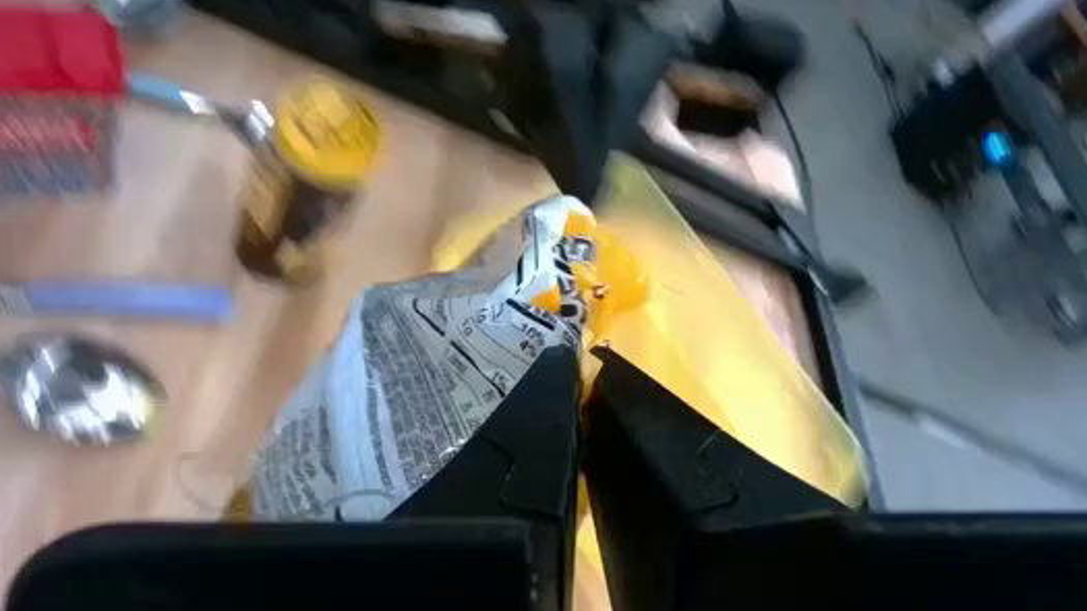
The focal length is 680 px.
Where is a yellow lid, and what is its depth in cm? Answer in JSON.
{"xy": [326, 131], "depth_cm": 28.9}
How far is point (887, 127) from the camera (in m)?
3.37
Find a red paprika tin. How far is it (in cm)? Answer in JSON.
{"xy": [25, 65], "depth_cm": 26.5}
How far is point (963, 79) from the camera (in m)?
3.08
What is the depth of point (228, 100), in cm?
40.4
